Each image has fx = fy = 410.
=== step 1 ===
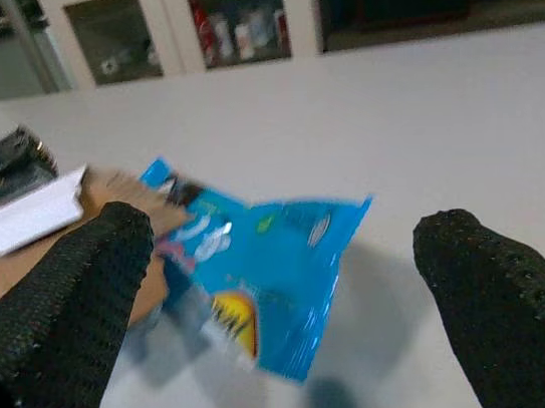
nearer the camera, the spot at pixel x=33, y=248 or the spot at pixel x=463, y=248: the spot at pixel x=463, y=248
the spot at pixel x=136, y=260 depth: 91 millimeters
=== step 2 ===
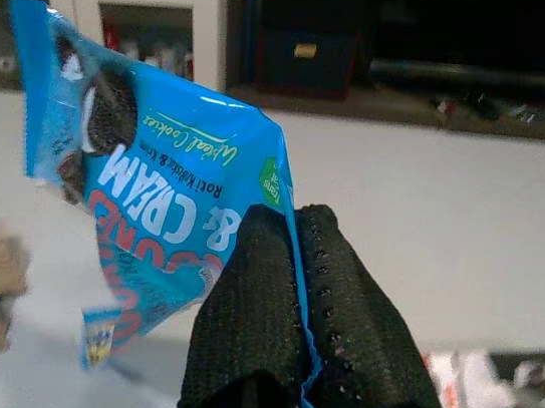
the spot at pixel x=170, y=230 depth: 142 millimeters
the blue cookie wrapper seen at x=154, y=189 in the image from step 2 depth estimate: 142 millimeters
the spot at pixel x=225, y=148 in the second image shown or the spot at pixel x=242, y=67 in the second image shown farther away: the spot at pixel x=242, y=67 in the second image shown
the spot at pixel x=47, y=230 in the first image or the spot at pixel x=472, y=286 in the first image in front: the spot at pixel x=472, y=286 in the first image
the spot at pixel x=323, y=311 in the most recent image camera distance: 64 millimeters
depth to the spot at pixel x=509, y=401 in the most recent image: 180 millimeters
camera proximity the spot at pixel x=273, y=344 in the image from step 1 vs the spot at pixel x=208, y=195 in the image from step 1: the spot at pixel x=273, y=344 in the image from step 1
